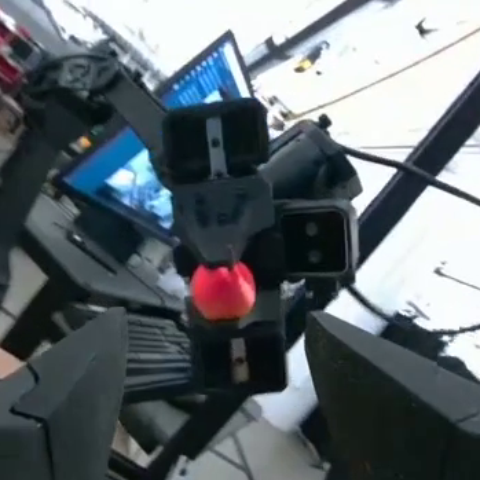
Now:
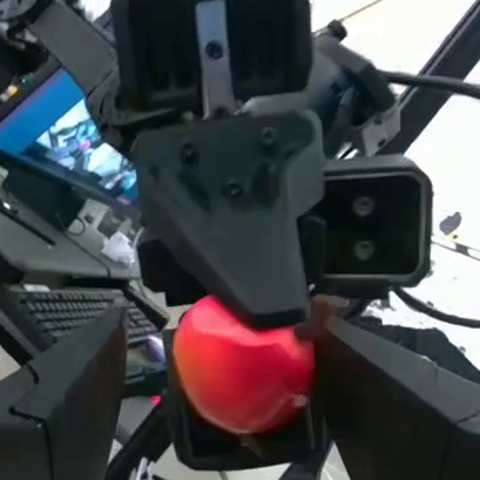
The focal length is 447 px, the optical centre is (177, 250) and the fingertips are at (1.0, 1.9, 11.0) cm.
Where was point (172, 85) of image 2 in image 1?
[196, 159]
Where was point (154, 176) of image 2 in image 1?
[180, 209]
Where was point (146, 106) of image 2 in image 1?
[179, 172]
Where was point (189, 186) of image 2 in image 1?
[197, 214]
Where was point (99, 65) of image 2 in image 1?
[157, 130]
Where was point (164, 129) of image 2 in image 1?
[187, 185]
